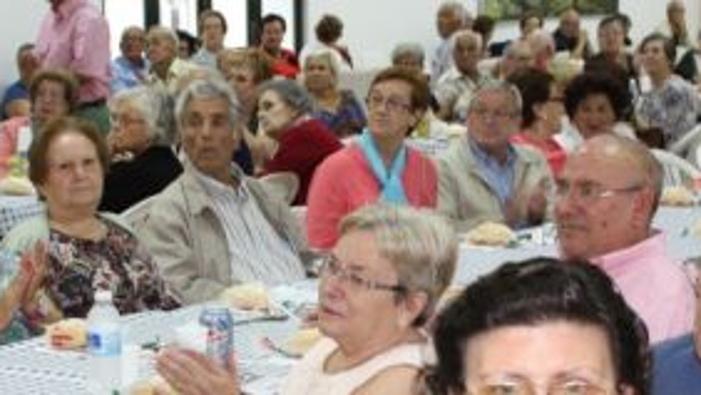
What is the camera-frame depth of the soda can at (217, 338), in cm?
338.4
